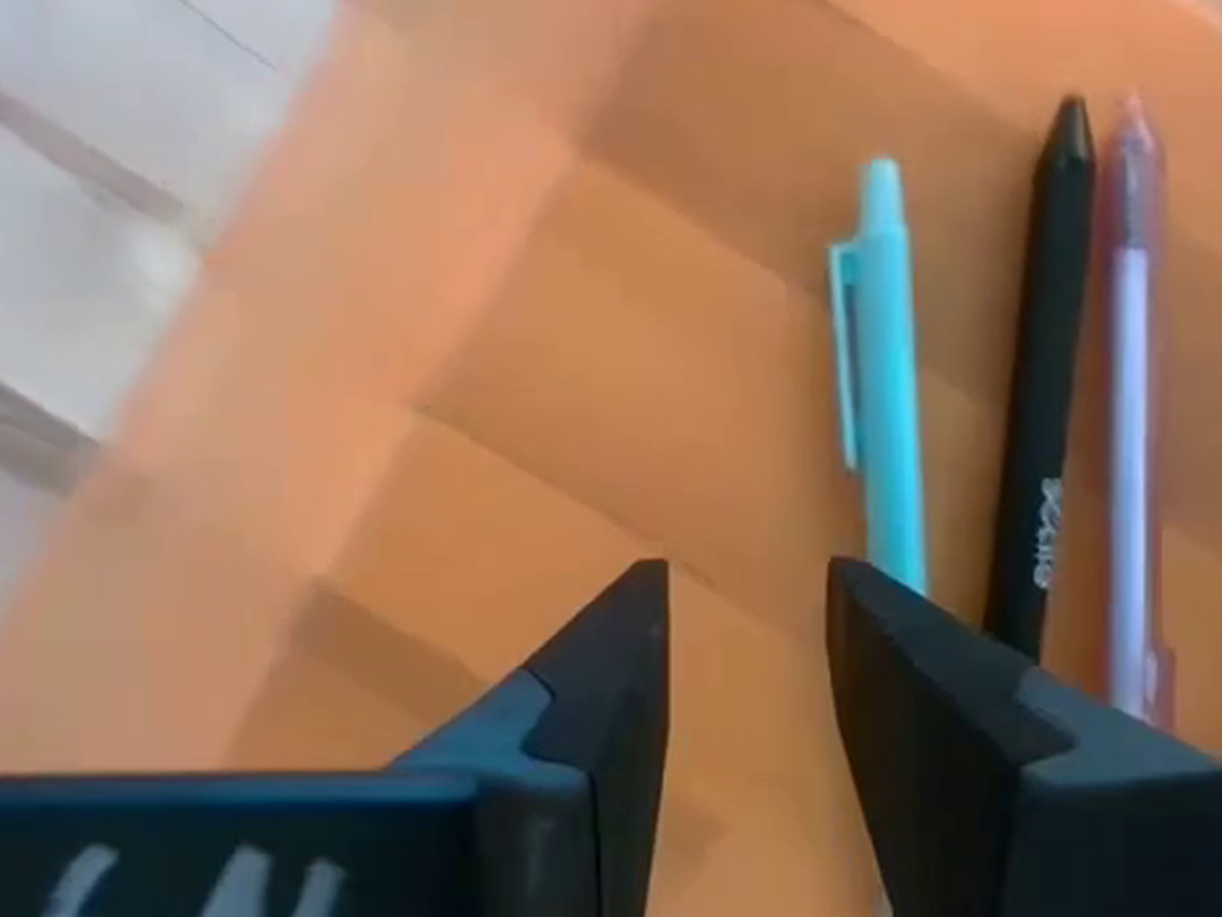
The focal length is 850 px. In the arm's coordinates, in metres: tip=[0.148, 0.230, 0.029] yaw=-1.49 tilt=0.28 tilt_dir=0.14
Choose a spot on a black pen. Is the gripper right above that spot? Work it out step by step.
Black pen: at (1043, 369)
Going straight down, the gripper lands at: (745, 537)
Offset right in the image ≈ 0.050 m
Offset up in the image ≈ 0.030 m
Image right, in the arm's axes = (cos(yaw), sin(yaw)) = (cos(-1.49), sin(-1.49)) = (0.081, -0.997)
Image up, in the arm's axes = (-sin(yaw), cos(yaw)) = (0.997, 0.081)
Move = offset right × image right + offset up × image up = 0.050 × (0.081, -0.997) + 0.030 × (0.997, 0.081) = (0.034, -0.047) m
Target = tip + move = (0.148, 0.230) + (0.034, -0.047) = (0.182, 0.183) m
Length of the move = √(0.034² + (-0.047)²) = 0.058 m
Lined up (within 0.02 m)? 0.058 ≥ 0.02, so no
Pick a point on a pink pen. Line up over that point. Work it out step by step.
Pink pen: at (1131, 369)
Going straight down, the gripper lands at: (745, 537)
Offset right in the image ≈ 0.065 m
Offset up in the image ≈ 0.030 m
Image right, in the arm's axes = (cos(yaw), sin(yaw)) = (cos(-1.49), sin(-1.49)) = (0.081, -0.997)
Image up, in the arm's axes = (-sin(yaw), cos(yaw)) = (0.997, 0.081)
Move = offset right × image right + offset up × image up = 0.065 × (0.081, -0.997) + 0.030 × (0.997, 0.081) = (0.035, -0.062) m
Target = tip + move = (0.148, 0.230) + (0.035, -0.062) = (0.183, 0.168) m
Length of the move = √(0.035² + (-0.062)²) = 0.071 m
Lined up before moving (within 0.02 m)? 0.071 ≥ 0.02, so no
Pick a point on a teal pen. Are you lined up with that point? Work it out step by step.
Teal pen: at (889, 369)
Going straight down, the gripper lands at: (745, 537)
Offset right in the image ≈ 0.024 m
Offset up in the image ≈ 0.030 m
Image right, in the arm's axes = (cos(yaw), sin(yaw)) = (cos(-1.49), sin(-1.49)) = (0.081, -0.997)
Image up, in the arm's axes = (-sin(yaw), cos(yaw)) = (0.997, 0.081)
Move = offset right × image right + offset up × image up = 0.024 × (0.081, -0.997) + 0.030 × (0.997, 0.081) = (0.032, -0.021) m
Target = tip + move = (0.148, 0.230) + (0.032, -0.021) = (0.180, 0.209) m
Length of the move = √(0.032² + (-0.021)²) = 0.038 m
Lined up (within 0.02 m)? 0.038 ≥ 0.02, so no
